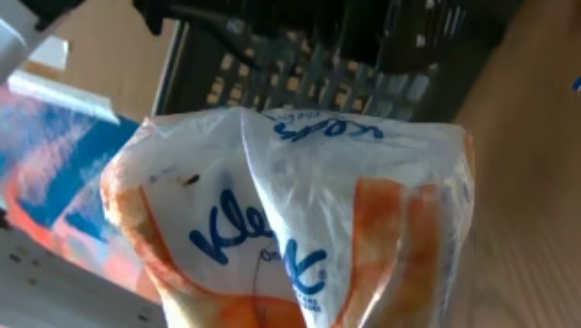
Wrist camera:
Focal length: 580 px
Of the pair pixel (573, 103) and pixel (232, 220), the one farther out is pixel (573, 103).
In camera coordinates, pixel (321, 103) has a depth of 55.9 cm.
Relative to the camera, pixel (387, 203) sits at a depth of 7.1 cm.
